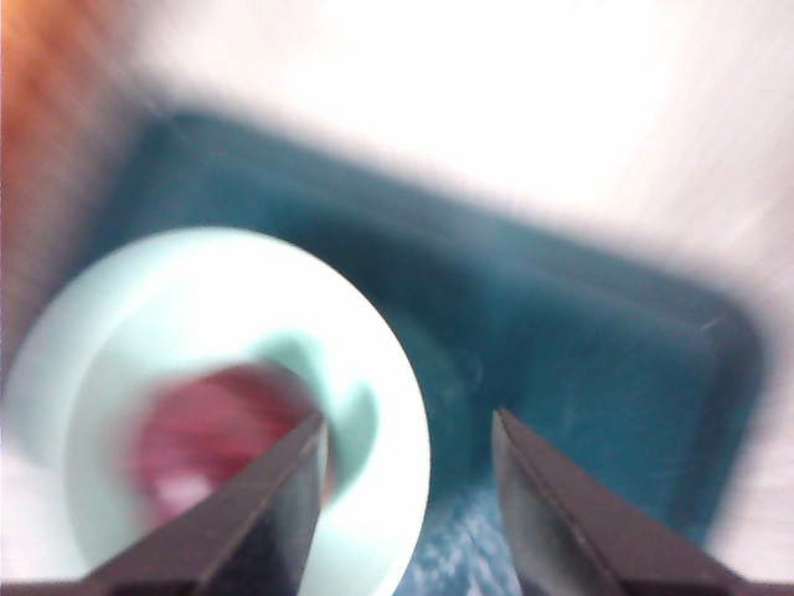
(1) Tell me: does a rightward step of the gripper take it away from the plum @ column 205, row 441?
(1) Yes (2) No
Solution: 1
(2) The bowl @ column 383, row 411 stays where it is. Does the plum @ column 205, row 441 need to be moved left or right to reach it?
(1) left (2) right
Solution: 2
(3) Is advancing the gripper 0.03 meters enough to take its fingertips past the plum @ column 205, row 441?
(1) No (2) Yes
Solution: 1
